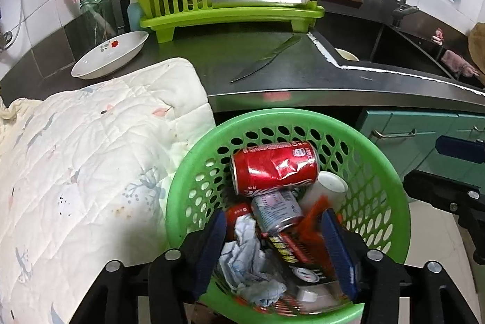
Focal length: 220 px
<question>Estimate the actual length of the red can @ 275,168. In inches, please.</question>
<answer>I'd put the red can @ 275,168 at 4.4 inches.</answer>
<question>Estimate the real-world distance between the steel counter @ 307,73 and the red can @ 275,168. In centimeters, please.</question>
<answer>About 15.8 centimeters, straight-line.</answer>
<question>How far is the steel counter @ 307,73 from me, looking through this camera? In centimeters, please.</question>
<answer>30.9 centimeters.</answer>
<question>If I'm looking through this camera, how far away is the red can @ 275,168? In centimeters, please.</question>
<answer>26.3 centimeters or so.</answer>
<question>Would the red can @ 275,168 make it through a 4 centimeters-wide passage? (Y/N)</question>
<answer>N</answer>
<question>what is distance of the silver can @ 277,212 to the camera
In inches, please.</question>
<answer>Its depth is about 11.1 inches.</answer>
